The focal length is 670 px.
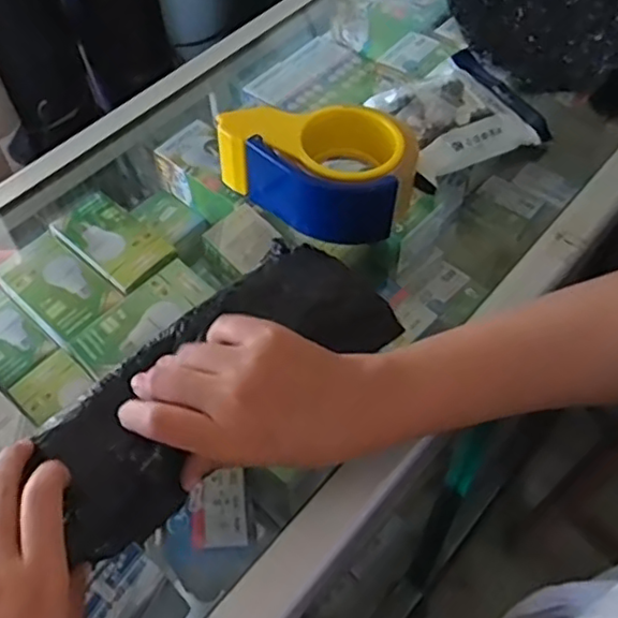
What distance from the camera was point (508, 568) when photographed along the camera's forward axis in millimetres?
1401

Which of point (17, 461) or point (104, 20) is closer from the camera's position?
point (17, 461)

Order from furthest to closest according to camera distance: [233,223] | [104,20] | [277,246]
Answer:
[104,20]
[233,223]
[277,246]

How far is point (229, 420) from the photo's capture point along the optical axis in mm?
331

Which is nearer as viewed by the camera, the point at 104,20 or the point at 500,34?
the point at 500,34

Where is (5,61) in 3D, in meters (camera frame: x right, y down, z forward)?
(-0.593, -0.482, 1.224)

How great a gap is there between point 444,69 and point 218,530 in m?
0.42

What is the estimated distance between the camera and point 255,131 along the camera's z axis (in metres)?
0.47

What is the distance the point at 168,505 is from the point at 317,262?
0.17 m

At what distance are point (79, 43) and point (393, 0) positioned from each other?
3.716ft

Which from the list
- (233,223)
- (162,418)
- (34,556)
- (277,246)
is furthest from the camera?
(233,223)

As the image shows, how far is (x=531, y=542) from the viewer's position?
4.553 ft

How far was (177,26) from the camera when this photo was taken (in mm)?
1539

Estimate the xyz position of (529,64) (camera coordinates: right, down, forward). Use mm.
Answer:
(202, -225, 610)

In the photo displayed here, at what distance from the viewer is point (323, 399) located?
0.36 m

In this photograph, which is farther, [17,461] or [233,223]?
[233,223]

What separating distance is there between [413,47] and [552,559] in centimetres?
110.6

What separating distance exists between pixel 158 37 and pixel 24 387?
1096mm

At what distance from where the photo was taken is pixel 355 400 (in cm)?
36.4

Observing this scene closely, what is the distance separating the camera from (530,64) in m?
0.61

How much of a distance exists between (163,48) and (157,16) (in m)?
0.07

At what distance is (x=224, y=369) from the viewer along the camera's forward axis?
1.122 feet

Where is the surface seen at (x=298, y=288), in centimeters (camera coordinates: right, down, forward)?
(-0.7, -1.4, 42.4)
